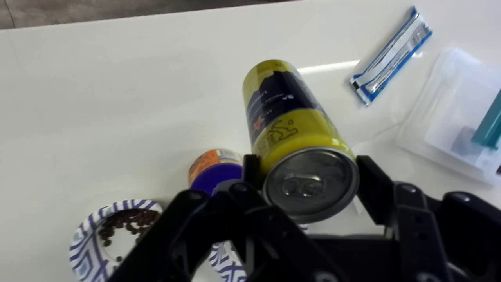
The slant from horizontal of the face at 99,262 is 68 degrees.
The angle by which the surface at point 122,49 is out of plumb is 90 degrees.
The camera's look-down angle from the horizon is 68 degrees.
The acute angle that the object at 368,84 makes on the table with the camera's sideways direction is 49 degrees.
